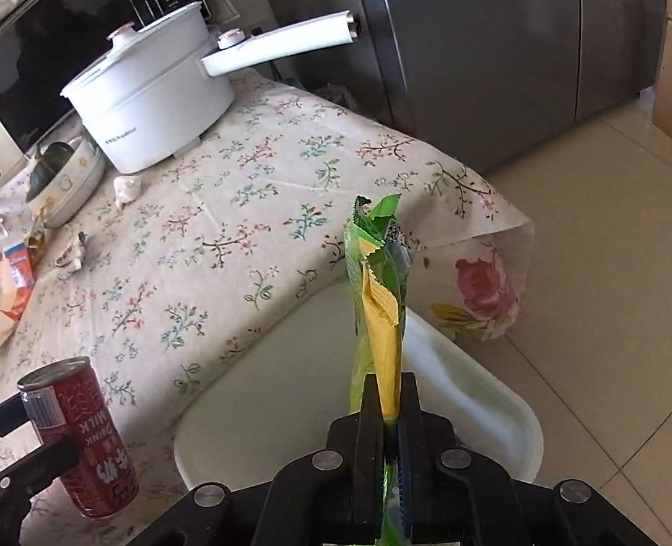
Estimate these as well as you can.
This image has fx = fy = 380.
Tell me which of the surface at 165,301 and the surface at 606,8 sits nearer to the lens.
surface at 165,301
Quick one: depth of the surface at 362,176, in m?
0.314
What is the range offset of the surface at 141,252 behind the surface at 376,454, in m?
0.282
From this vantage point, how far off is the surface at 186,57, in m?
0.404
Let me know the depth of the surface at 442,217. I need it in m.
0.303
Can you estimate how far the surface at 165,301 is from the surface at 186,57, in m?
0.315
